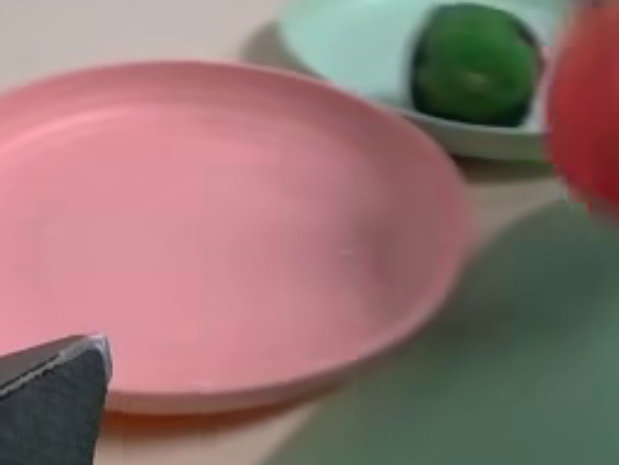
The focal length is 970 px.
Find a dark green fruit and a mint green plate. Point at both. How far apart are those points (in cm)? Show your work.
Dark green fruit: at (475, 62), depth: about 37.3 cm
Mint green plate: at (370, 37), depth: about 48.0 cm
Difference in the image plane: about 5.4 cm
Depth difference = 48.0 - 37.3 = 10.7 cm
Straight-line distance = sqrt(difference in the image plane^2 + depth difference^2) = sqrt(5.4^2 + 10.7^2) = 12.0 cm
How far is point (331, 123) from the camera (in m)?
0.39
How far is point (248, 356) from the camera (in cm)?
29.4
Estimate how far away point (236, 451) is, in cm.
26.7
